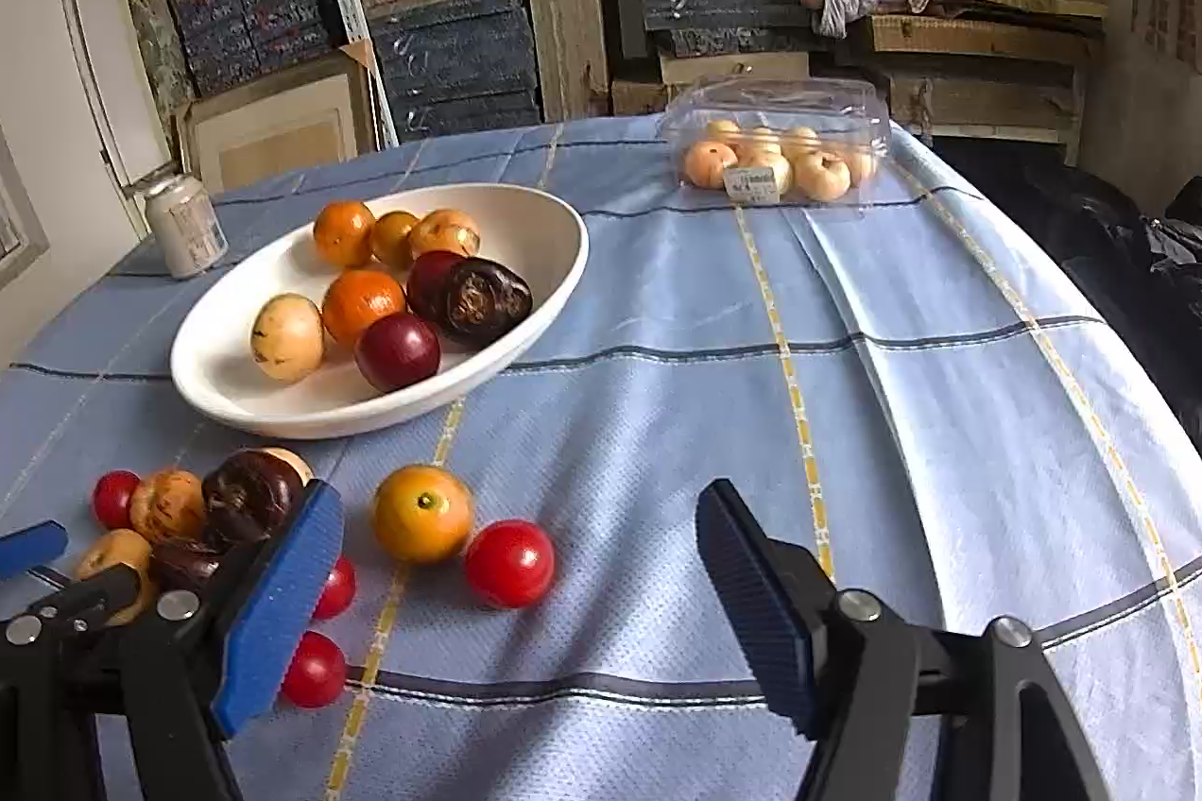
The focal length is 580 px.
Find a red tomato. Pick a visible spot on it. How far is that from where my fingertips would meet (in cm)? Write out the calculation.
Where the fingertips would meet: at (522, 500), depth ~ 12.9 cm
Red tomato: at (507, 560), depth ~ 17.7 cm
Ahead = object depth - fingertip depth = 17.7 - 12.9 = 4.8 cm
Right of the fingertips ~ -0.4 cm
Down from the fingertips ~ 3.4 cm
Total distance = sqrt(ahead**2 + right**2 + down**2) = sqrt(4.8**2 + (-0.4)**2 + 3.4**2) = 5.9 cm
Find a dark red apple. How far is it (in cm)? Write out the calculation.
Location: (397, 351)
Opposite edges: (359, 367), (436, 334)
Apparent size = sqrt((436 - 359)**2 + (367 - 334)**2) = 84 px
Actual size ~ 3.9 cm
Distance = focal length * actual size / apparent size = 580 * 3.9 / 84 = 26.9 cm
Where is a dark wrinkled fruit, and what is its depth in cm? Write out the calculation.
Location: (487, 300)
Opposite edges: (449, 332), (510, 271)
Apparent size = sqrt((510 - 449)**2 + (332 - 271)**2) = 86 px
Actual size ~ 4.2 cm
Distance = focal length * actual size / apparent size = 580 * 4.2 / 86 = 28.3 cm
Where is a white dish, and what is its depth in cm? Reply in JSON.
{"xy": [528, 228], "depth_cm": 37.5}
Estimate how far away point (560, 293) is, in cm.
26.8
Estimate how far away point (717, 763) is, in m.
0.127
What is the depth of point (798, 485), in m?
0.200
